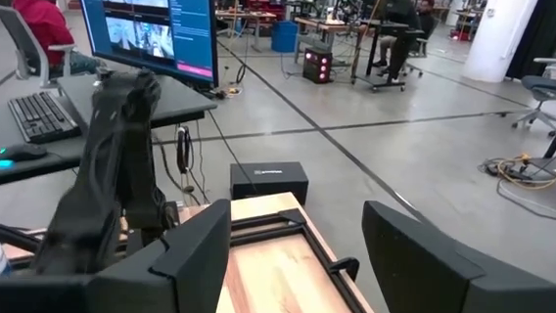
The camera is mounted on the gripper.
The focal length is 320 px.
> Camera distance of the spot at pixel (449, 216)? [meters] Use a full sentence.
From the lens, the spot at pixel (449, 216) is about 2.467 m away.
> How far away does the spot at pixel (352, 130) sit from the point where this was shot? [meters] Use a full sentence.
Along the camera's viewing axis, the spot at pixel (352, 130) is 3.678 m out.
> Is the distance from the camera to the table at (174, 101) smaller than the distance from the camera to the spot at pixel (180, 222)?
no
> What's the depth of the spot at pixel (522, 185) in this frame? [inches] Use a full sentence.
The camera sees the spot at pixel (522, 185) at a depth of 116.4 in.
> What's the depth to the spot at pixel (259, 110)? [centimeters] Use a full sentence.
Looking through the camera, the spot at pixel (259, 110) is about 395.6 cm away.
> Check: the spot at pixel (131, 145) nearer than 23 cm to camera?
no
